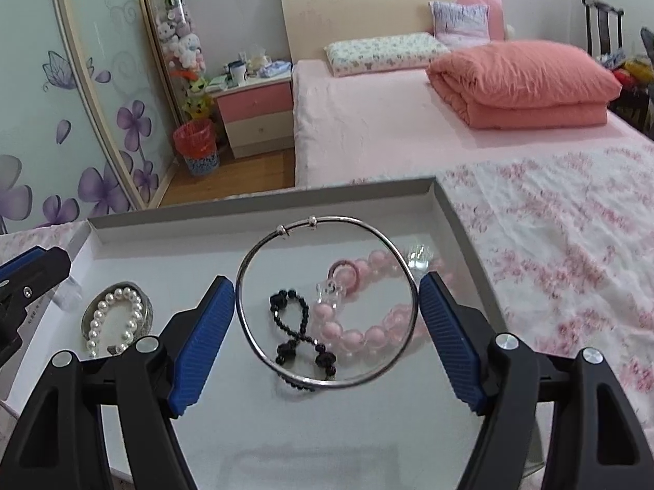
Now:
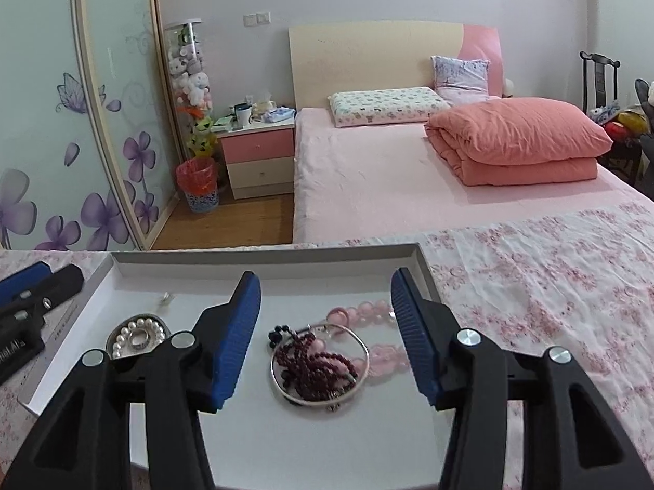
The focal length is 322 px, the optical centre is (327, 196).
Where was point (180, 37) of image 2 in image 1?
[167, 1]
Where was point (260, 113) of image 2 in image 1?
[255, 69]
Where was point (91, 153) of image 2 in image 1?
[84, 127]
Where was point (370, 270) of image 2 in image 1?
[382, 211]
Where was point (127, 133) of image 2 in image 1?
[119, 103]
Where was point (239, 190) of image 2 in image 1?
[239, 148]
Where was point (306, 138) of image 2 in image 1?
[304, 90]
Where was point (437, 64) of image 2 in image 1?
[436, 10]
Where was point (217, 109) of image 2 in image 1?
[210, 69]
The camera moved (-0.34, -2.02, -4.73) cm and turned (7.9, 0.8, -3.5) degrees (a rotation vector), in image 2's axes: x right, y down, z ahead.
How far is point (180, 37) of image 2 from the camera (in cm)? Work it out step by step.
Same point in image 1: (167, 1)
Lens distortion: too large to triangulate
Estimated depth ≈ 169.0 cm
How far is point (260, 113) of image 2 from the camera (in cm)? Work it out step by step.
Same point in image 1: (255, 69)
Lens distortion: too large to triangulate
Estimated depth ≈ 196.3 cm
